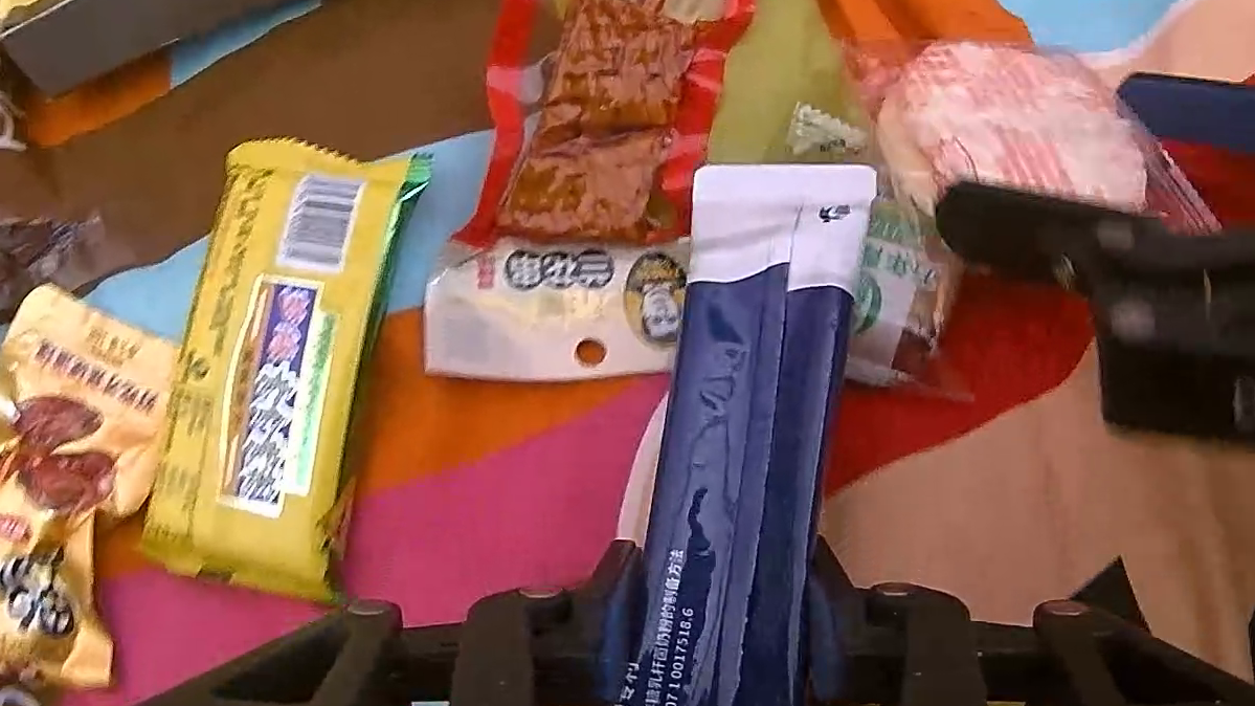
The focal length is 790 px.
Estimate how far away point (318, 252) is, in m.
0.164
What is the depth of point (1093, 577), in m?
0.159
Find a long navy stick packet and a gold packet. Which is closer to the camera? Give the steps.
Long navy stick packet: at (712, 686), depth: about 11.3 cm
Gold packet: at (252, 488), depth: about 15.2 cm
Depths: 11.3 < 15.2
Answer: long navy stick packet
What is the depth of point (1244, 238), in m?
0.102
